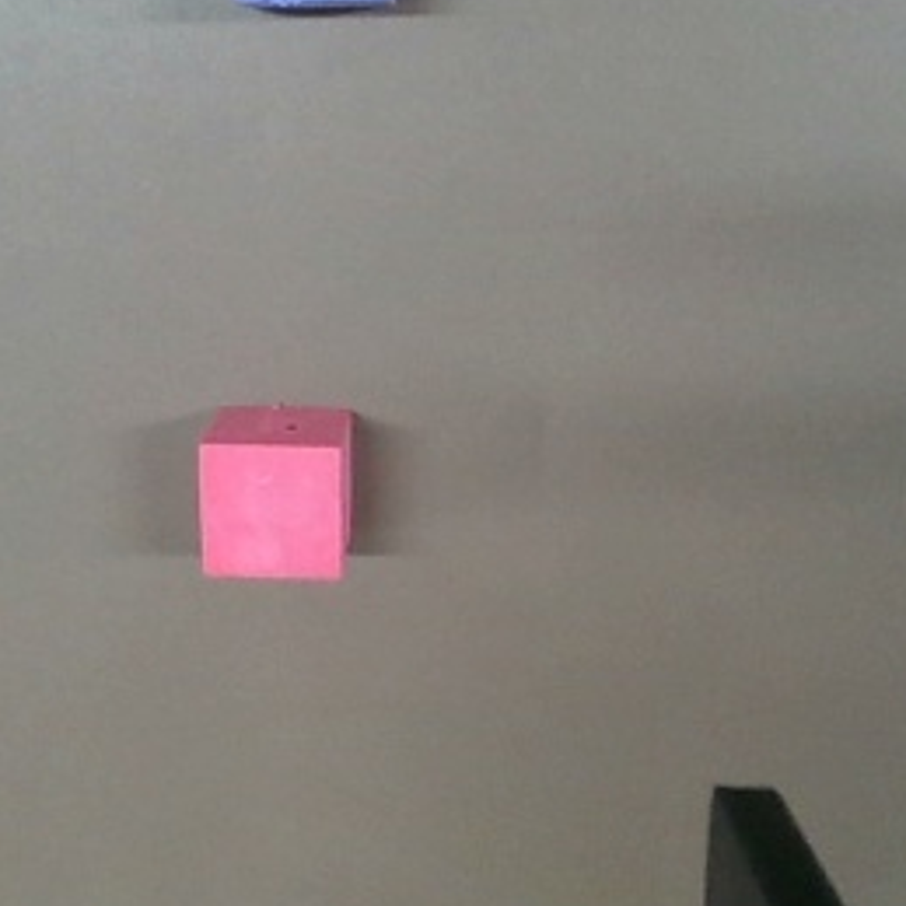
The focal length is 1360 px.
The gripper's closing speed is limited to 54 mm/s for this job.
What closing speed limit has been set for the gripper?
54 mm/s
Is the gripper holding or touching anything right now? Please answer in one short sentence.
No, the visible gripper finger isn't holding or touching any object.
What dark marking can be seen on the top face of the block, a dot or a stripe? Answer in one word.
Dot
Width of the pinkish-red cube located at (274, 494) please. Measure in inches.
Approximately 2.5 in.
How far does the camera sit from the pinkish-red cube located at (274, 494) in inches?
Approximately 22.4 in.
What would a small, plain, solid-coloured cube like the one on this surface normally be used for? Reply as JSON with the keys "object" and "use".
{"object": "cube", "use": "stacking, building or sorting"}
